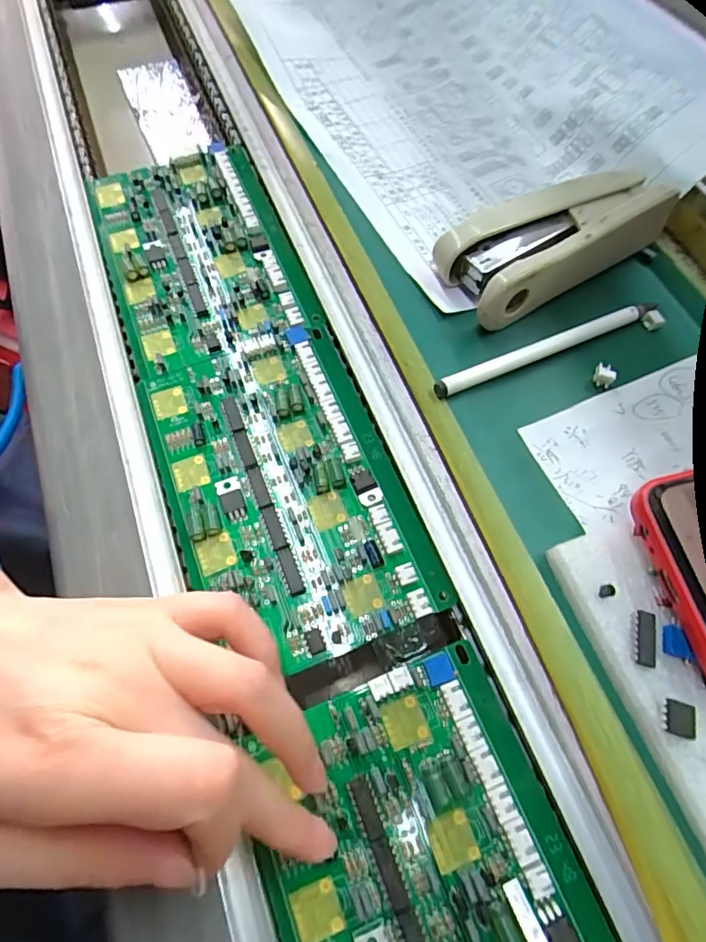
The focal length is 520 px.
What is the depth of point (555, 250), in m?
0.245
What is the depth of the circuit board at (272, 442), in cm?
25.8
